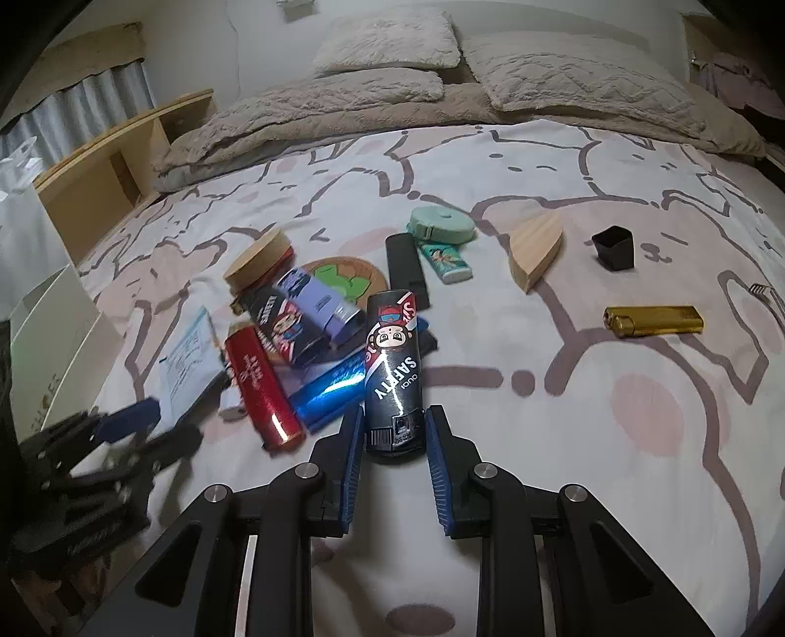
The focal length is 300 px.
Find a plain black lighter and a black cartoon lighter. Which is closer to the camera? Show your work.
Plain black lighter: pixel (405, 266), depth ≈ 19.2 cm
Black cartoon lighter: pixel (392, 372), depth ≈ 12.8 cm
Comparison: 12.8 < 19.2
Closer: black cartoon lighter
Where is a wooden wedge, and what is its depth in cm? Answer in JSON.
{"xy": [535, 250], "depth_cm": 17.3}
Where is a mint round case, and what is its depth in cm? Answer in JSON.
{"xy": [441, 225], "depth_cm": 20.1}
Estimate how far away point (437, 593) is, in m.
0.078
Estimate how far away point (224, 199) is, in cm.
43.1
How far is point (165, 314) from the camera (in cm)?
24.2
